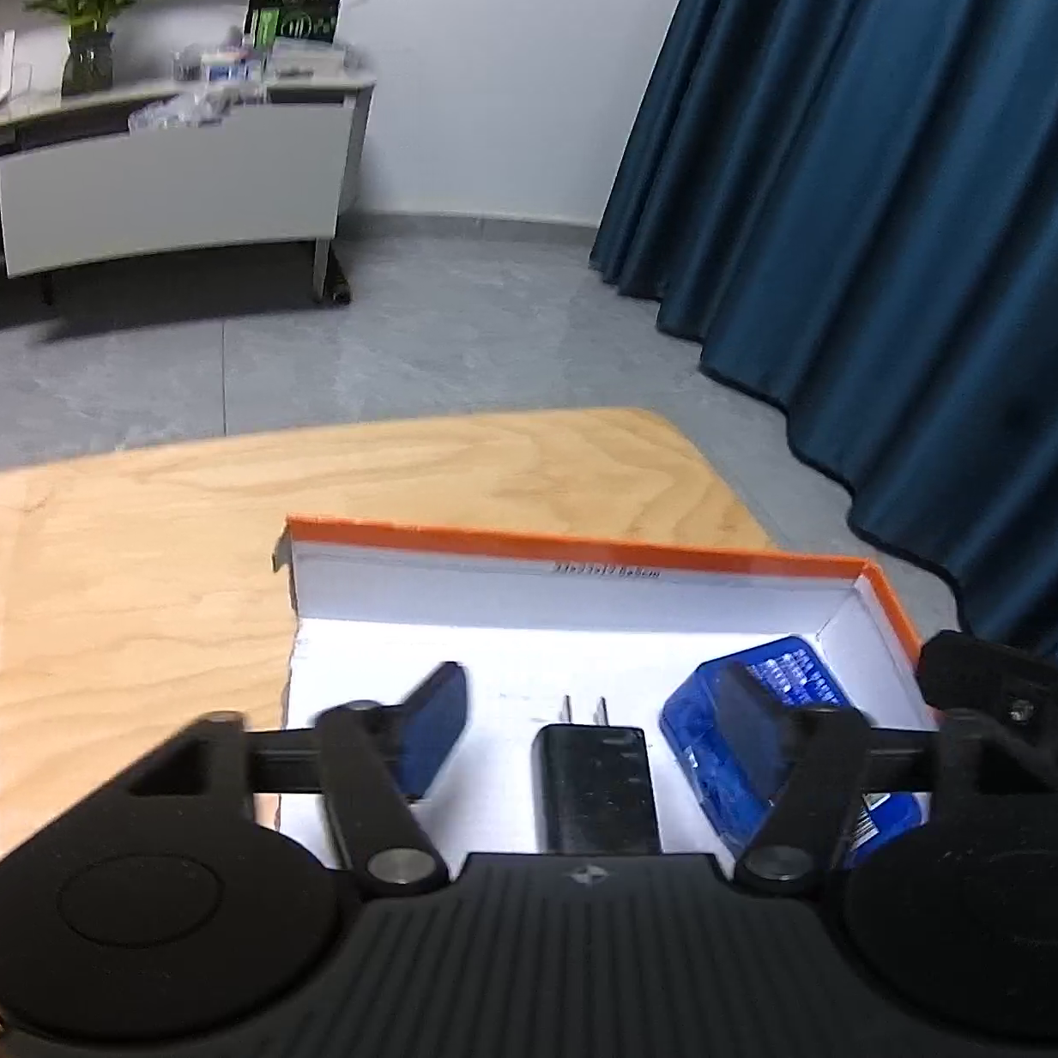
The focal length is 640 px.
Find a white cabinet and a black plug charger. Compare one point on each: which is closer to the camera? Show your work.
White cabinet: at (168, 175), depth ≈ 70.8 cm
Black plug charger: at (595, 788), depth ≈ 17.9 cm
Compare the depths: 17.9 < 70.8
Closer: black plug charger
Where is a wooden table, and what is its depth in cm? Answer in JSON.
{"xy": [168, 527], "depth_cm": 22.4}
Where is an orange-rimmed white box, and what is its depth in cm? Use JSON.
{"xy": [571, 548], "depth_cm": 21.6}
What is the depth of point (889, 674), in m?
0.236
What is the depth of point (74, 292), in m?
0.927
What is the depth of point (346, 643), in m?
0.212
